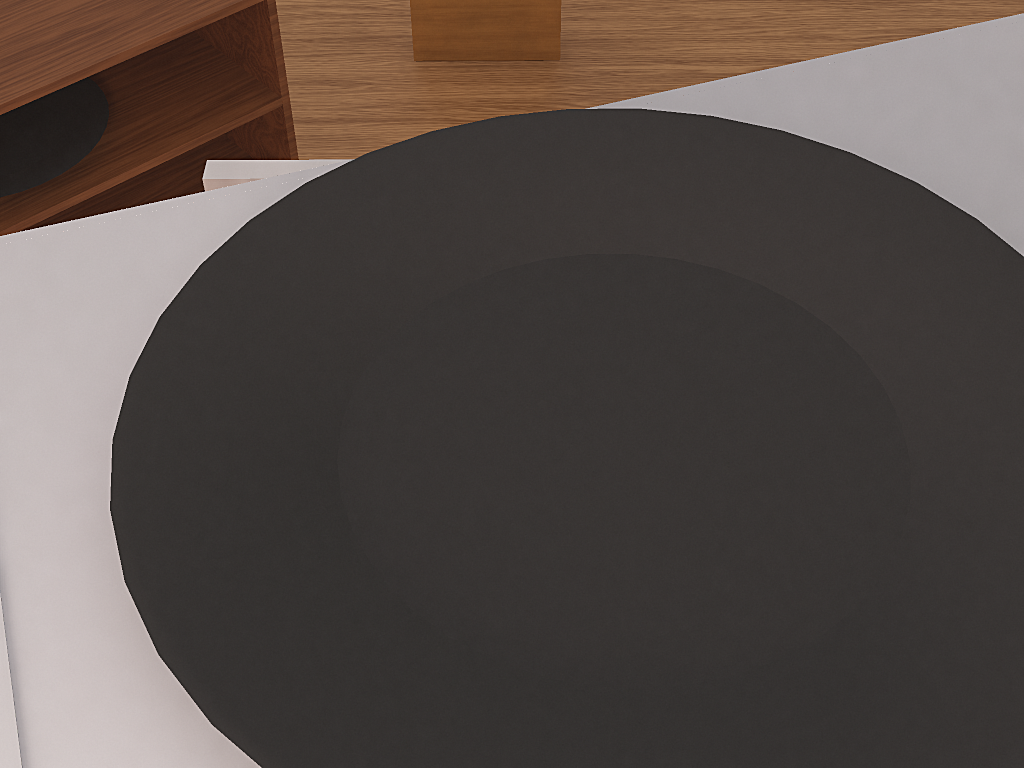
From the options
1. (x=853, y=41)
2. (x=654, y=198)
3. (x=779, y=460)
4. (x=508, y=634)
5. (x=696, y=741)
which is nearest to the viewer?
(x=696, y=741)

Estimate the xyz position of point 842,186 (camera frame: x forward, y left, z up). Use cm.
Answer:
(39.9, -9.3, 5.6)

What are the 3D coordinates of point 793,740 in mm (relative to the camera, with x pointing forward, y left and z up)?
(284, -56, -71)

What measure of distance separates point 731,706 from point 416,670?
66 mm

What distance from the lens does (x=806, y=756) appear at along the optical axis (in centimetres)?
28.1

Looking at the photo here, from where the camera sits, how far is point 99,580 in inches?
12.82

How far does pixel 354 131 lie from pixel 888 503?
228.6 centimetres

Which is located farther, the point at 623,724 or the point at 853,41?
the point at 853,41

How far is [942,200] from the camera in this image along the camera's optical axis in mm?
392

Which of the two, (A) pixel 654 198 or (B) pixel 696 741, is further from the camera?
(A) pixel 654 198

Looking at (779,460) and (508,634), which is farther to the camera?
(779,460)

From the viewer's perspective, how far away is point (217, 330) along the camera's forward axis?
1.188 ft

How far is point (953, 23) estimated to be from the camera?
276.4cm

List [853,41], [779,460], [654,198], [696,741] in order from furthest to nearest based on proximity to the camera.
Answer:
[853,41], [654,198], [779,460], [696,741]

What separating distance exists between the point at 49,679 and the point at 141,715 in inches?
0.92

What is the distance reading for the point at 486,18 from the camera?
2.617 m

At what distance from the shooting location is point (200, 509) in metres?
0.323

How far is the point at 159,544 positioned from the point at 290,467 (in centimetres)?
3.9

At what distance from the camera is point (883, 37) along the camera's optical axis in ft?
8.963

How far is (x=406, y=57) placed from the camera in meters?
2.699

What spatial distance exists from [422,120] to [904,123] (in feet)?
7.124

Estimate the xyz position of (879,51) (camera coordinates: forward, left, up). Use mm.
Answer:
(471, -122, 110)

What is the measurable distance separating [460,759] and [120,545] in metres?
0.091
